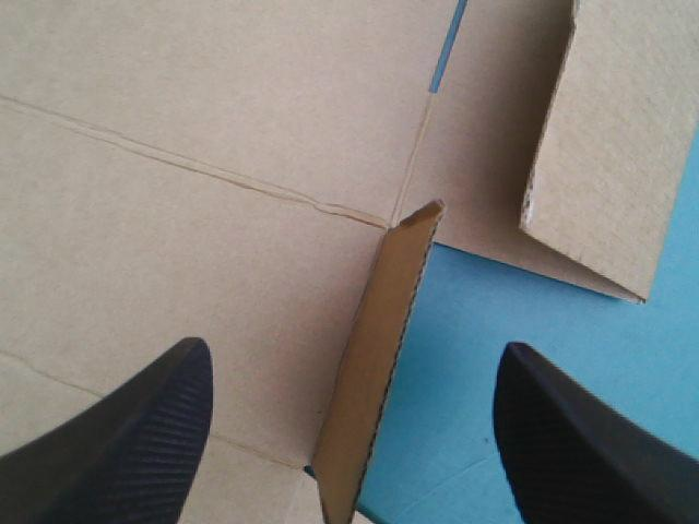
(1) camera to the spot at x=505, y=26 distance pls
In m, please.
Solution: 0.236
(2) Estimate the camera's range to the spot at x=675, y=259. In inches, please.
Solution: 8.7
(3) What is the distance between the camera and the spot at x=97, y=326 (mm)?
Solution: 228
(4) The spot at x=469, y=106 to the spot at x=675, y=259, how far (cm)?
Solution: 10.5
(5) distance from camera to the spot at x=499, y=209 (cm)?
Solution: 22.8
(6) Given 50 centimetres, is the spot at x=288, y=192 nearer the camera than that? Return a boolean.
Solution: true
